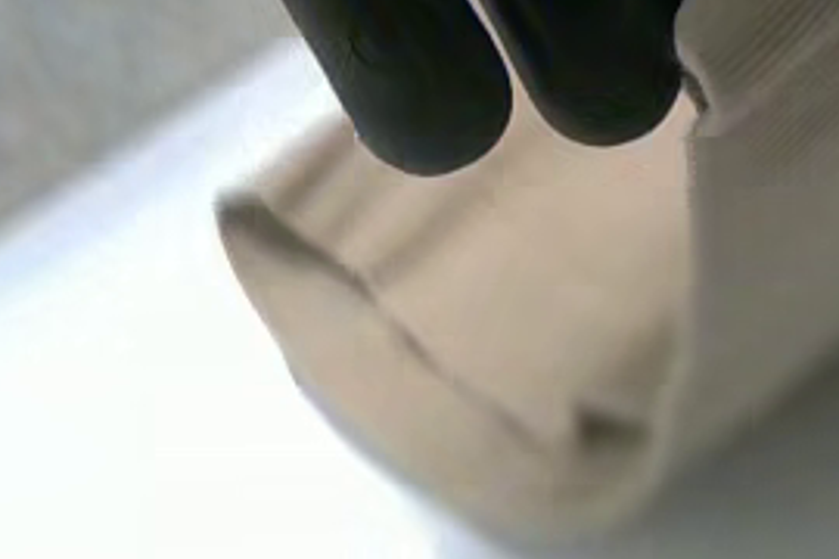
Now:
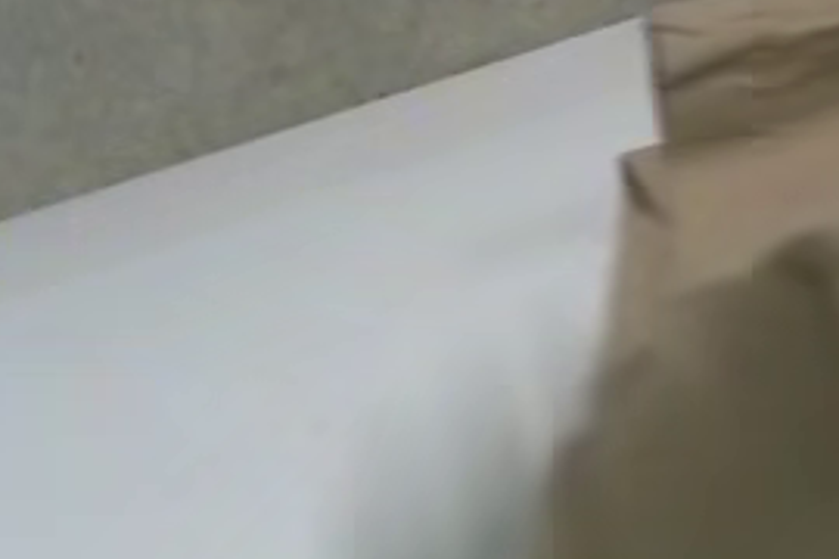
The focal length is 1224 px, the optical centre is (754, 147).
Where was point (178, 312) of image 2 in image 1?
out of view
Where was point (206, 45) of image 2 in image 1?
out of view
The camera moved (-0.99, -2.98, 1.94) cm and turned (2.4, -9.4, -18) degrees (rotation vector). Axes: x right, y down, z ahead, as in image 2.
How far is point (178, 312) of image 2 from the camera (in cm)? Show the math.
Match in image 1: out of view, so can't triangulate
Depth ≈ 48.4 cm
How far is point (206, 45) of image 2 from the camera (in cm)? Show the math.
Match in image 1: out of view, so can't triangulate
Depth ≈ 63.3 cm
